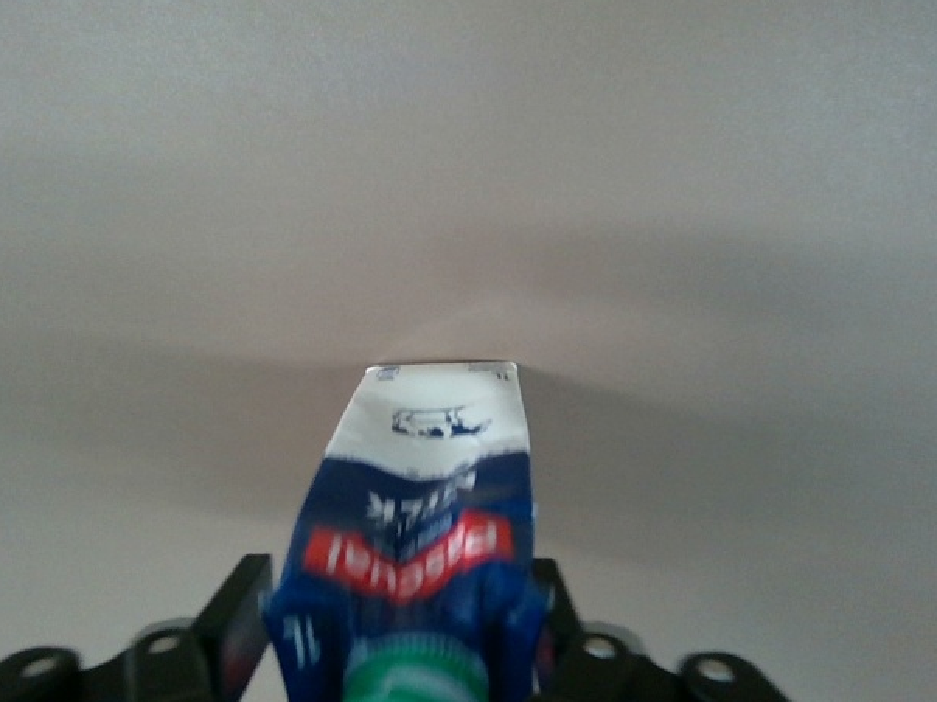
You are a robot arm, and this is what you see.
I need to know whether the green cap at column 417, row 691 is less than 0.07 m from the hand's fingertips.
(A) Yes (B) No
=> A
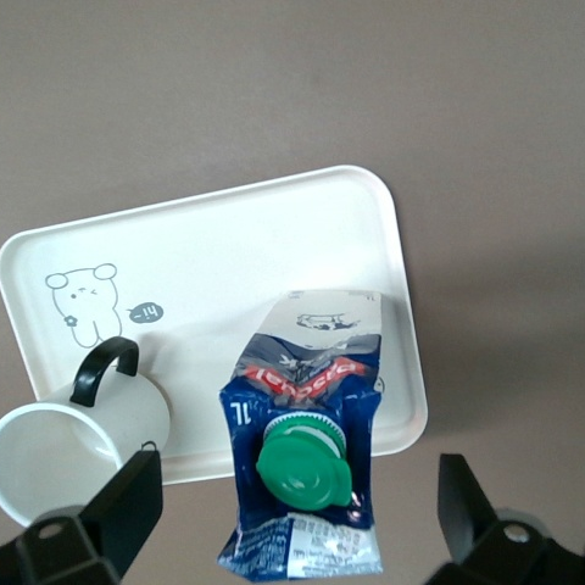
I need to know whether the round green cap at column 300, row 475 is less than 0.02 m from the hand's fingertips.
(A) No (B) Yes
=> B
